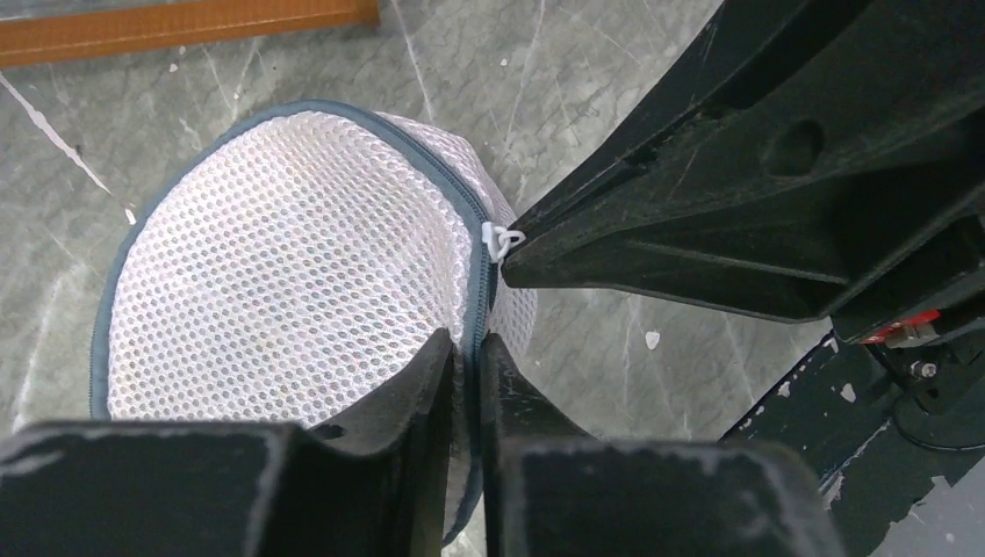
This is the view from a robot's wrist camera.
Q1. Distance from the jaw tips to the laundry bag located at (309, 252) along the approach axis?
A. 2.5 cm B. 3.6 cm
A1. A

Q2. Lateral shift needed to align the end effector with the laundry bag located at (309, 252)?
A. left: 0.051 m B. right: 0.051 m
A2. A

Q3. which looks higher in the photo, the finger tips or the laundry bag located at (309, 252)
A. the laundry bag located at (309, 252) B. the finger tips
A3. A

